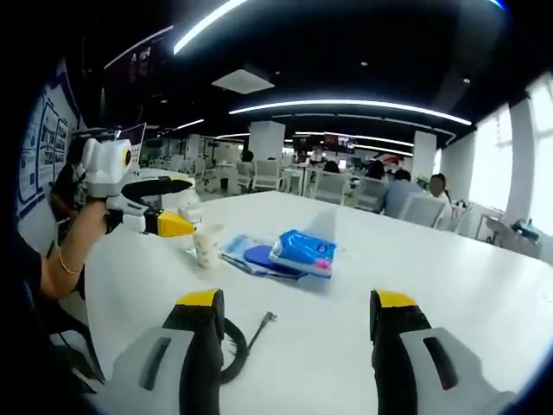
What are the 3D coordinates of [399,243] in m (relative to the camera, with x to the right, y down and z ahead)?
(0.390, 0.116, 0.584)

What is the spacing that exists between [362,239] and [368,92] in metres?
4.05

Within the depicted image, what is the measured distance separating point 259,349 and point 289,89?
464.5 cm

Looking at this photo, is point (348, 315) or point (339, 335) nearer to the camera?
point (339, 335)

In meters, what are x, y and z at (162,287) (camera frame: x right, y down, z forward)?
(-0.246, 0.143, 0.257)

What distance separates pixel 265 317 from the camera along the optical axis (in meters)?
0.24

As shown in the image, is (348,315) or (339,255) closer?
(348,315)

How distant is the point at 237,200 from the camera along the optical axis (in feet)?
3.21

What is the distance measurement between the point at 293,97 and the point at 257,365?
16.481 ft

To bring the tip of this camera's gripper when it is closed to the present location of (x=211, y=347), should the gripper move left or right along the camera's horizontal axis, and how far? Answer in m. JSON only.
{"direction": "left", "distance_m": 0.048}

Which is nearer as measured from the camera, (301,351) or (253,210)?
(301,351)

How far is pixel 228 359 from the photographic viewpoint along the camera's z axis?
163 millimetres

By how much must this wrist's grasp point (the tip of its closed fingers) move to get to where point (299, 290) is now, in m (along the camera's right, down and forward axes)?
(0.001, 0.094, 0.198)

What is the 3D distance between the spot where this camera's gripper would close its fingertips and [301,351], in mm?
146

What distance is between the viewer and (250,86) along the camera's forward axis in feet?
10.43

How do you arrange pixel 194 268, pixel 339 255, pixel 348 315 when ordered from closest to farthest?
pixel 348 315 → pixel 194 268 → pixel 339 255

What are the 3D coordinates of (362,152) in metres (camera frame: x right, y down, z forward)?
(2.086, -1.773, 5.040)

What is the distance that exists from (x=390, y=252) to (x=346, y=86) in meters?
3.93

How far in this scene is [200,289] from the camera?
0.935 feet

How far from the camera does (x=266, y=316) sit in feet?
0.81

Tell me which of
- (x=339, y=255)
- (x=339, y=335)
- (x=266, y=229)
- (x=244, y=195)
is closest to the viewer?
(x=339, y=335)

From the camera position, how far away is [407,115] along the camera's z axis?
3857mm

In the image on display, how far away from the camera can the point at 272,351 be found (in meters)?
0.19

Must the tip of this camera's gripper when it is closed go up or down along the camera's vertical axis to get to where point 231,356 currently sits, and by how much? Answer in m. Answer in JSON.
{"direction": "down", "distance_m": 0.129}

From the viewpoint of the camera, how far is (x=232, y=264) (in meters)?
0.38

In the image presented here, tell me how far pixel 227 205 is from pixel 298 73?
11.133 feet

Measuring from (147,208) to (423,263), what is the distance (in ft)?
2.15
